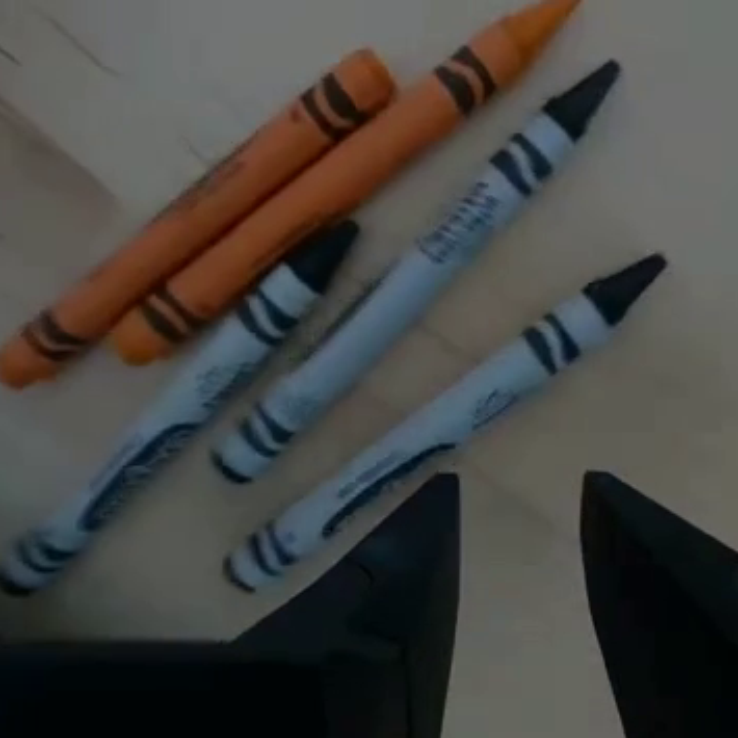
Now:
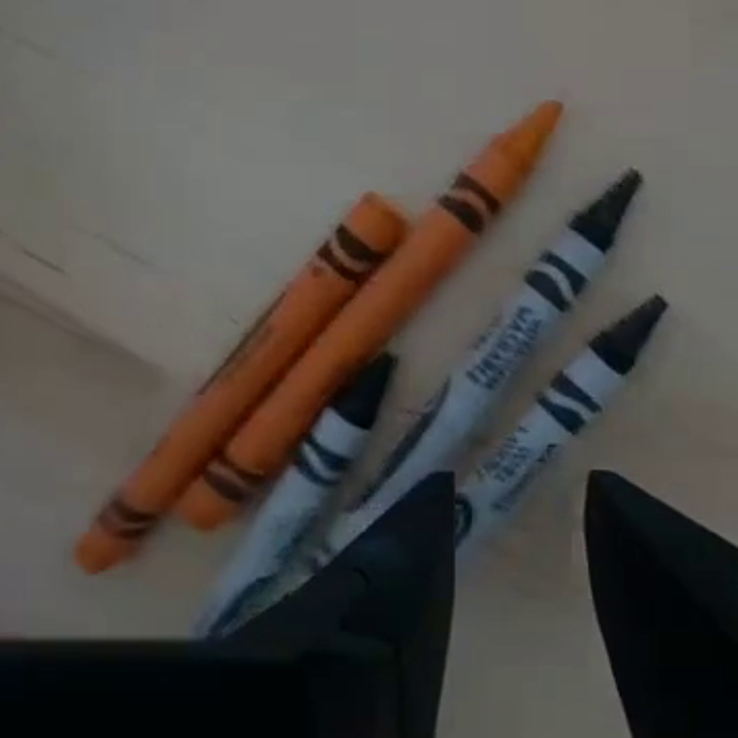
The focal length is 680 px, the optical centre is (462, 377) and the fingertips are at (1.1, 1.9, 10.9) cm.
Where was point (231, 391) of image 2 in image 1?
[185, 226]
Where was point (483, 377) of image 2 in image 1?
[432, 249]
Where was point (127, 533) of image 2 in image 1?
[53, 353]
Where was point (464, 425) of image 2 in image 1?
[406, 297]
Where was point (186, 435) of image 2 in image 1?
[129, 264]
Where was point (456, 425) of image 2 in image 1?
[398, 296]
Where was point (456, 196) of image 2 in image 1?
[453, 69]
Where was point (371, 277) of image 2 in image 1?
[349, 136]
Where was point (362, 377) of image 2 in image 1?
[323, 238]
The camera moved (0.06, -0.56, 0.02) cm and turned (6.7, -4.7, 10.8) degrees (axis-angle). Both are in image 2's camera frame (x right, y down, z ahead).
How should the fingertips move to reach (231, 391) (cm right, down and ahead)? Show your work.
Same point in image 1: (185, 226)
Lens distortion: small
With the camera's turn undone = (185, 226) rotated by (-6.7, 4.7, -10.8) degrees = (236, 357)
Parallax in y = 357 − 391 = -34 px
Pixels from centre = 357 − 377 = -20 px
Depth = (focal length × move down − pixels from centre × move ahead) / parallax = (680 × (-0.56) − (-20) × 0.02) / (-34) = (-380.8 − (-0.4)) / (-34) = -380.4 / (-34) = 11.2 cm
Right of the camera = (x − centre x) × depth / focal length = (231 − 462) × 11.2 / 680 = -3.8 cm
Down from the camera = (y − centre y) × depth / focal length = (391 − 377) × 11.2 / 680 = 0.2 cm
Offset = (right, down, depth) − fingertips = (-3.8, 0.2, 11.2) − (1.1, 1.9, 10.9) = (-4.9, -1.7, 0.3) cm
Between the fingers? maybe
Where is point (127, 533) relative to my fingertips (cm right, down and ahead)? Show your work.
Same point in image 1: (53, 353)
Lens distortion: small
With the camera's turn undone = (53, 353) rotated by (-6.7, 4.7, -10.8) degrees = (132, 501)
Parallax in y = 501 − 533 = -32 px
Pixels from centre = 501 − 377 = 124 px
Depth = (focal length × move down − pixels from centre × move ahead) / parallax = (680 × (-0.56) − 124 × 0.02) / (-32) = (-380.8 − 2.48) / (-32) = -383.28 / (-32) = 12.0 cm
Right of the camera = (x − centre x) × depth / focal length = (127 − 462) × 12.0 / 680 = -5.9 cm
Down from the camera = (y − centre y) × depth / focal length = (533 − 377) × 12.0 / 680 = 2.8 cm
Offset = (right, down, depth) − fingertips = (-5.9, 2.8, 12.0) − (1.1, 1.9, 10.9) = (-7.0, 0.9, 1.1) cm
Between the fingers? no
